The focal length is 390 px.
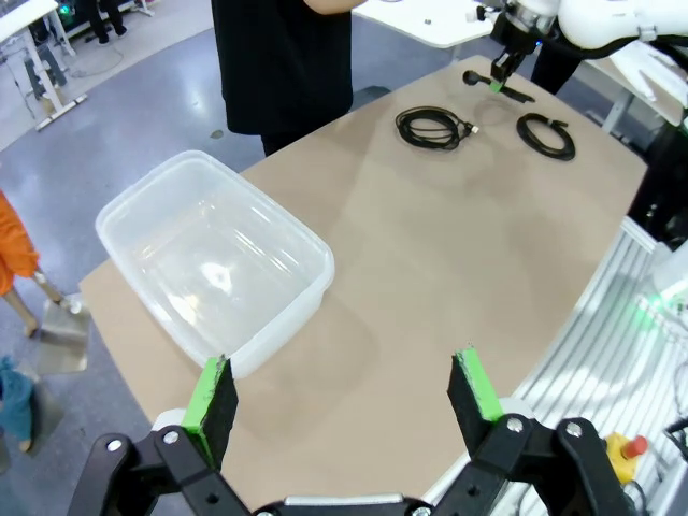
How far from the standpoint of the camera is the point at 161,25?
315.2 centimetres

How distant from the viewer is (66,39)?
9.387 feet

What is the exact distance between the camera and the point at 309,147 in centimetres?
74.3

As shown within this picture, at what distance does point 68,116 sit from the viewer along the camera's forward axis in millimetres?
2301

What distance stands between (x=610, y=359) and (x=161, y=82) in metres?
3.069

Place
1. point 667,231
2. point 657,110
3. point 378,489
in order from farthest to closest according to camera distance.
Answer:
point 667,231
point 657,110
point 378,489

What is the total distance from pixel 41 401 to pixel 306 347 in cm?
149.3

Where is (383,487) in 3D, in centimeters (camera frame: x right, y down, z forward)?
(4.8, 27.3, 42.6)

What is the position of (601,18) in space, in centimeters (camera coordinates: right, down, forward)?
(40.7, -39.0, 43.2)

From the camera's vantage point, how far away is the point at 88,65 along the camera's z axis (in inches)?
108.98

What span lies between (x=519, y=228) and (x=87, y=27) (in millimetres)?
4963

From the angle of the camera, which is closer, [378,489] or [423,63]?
[378,489]

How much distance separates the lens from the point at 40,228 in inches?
68.47

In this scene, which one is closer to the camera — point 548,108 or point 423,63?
point 548,108

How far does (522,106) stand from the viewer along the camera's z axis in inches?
34.28

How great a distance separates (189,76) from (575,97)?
3.013 m

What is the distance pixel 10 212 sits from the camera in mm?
1091

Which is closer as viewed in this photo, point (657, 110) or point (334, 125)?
point (334, 125)

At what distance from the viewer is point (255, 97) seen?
757mm

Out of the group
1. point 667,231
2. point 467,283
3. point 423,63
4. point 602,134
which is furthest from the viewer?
point 423,63

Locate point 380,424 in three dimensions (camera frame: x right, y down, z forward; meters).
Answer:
(0.046, 0.203, 0.471)

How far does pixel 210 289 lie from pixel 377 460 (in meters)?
0.336

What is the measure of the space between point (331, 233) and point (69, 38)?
490.9 cm
